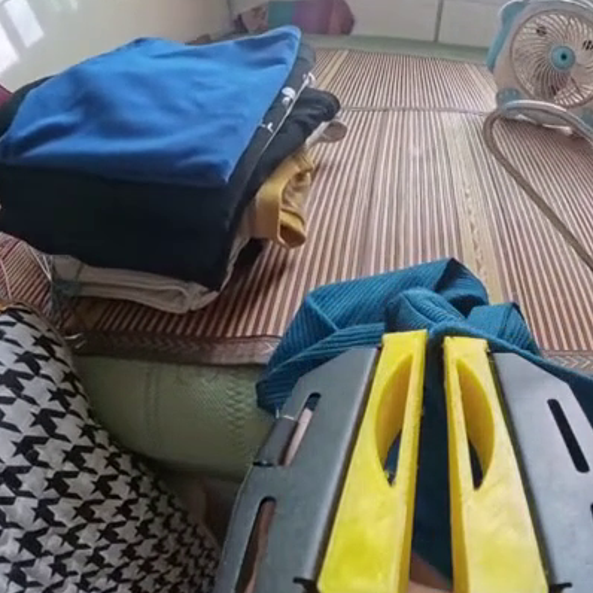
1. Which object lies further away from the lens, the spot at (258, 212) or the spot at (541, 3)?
the spot at (541, 3)
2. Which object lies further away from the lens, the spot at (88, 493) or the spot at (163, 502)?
the spot at (163, 502)
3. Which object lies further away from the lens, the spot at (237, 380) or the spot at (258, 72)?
the spot at (258, 72)
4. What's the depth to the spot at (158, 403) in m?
0.406 metres
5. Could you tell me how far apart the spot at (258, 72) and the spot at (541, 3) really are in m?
0.709 metres
